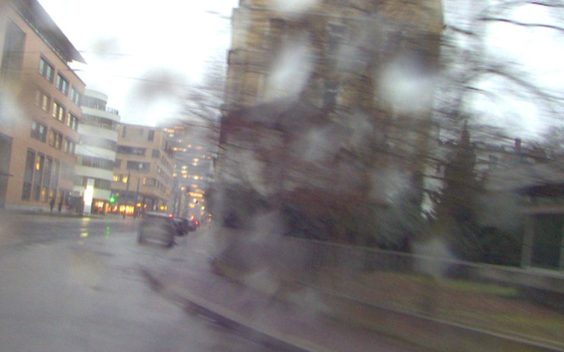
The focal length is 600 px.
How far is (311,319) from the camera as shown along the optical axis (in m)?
10.0

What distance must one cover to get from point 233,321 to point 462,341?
3.25 m

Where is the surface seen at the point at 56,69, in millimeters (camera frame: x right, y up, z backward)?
(-27770, 12773, -71788)

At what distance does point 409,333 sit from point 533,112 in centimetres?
527

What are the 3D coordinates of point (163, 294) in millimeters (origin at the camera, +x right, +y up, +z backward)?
(-2338, -2265, -11625)

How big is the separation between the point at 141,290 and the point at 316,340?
15.1 ft

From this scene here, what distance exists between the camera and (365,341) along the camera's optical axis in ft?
29.6

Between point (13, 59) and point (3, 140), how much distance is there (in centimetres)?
818

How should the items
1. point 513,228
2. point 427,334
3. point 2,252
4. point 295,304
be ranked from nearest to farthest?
point 427,334, point 295,304, point 2,252, point 513,228

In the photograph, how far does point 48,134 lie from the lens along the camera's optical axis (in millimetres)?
71055

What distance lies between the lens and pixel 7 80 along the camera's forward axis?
5942 centimetres

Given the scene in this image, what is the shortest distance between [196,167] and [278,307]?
21.5 feet

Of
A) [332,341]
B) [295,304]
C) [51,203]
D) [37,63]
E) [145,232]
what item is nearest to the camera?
[332,341]

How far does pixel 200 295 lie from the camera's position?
1118 cm

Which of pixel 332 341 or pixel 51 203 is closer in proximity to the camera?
pixel 332 341

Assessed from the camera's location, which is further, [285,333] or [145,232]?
[145,232]

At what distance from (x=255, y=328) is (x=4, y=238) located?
13.7 meters

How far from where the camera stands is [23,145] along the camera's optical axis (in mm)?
62197

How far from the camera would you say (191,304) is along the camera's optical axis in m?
10.8

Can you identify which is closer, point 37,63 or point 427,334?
point 427,334

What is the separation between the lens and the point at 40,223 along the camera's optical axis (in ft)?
109

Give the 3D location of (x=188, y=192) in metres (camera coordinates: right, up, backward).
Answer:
(-5.89, -1.00, -37.38)

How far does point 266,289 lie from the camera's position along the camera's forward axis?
12.8 meters
